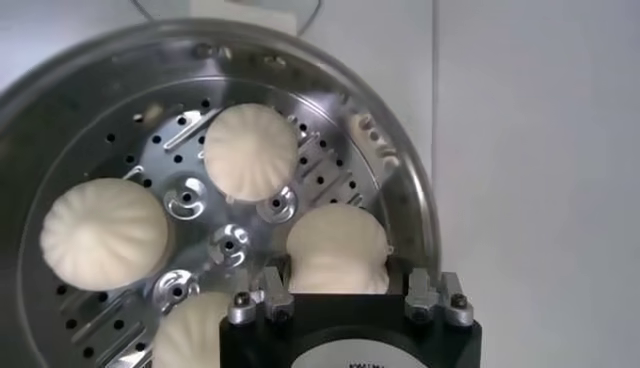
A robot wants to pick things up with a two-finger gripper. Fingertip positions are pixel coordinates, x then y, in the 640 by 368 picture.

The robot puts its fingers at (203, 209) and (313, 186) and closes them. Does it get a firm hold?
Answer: No

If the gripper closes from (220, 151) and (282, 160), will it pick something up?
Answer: No

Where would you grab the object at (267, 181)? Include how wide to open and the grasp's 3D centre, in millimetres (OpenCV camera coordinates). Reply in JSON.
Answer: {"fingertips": [[193, 147], [306, 163]], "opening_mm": 90, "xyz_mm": [-58, -24, 266]}

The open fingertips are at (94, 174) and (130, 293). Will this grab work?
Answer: Yes

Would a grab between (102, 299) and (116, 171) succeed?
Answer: Yes

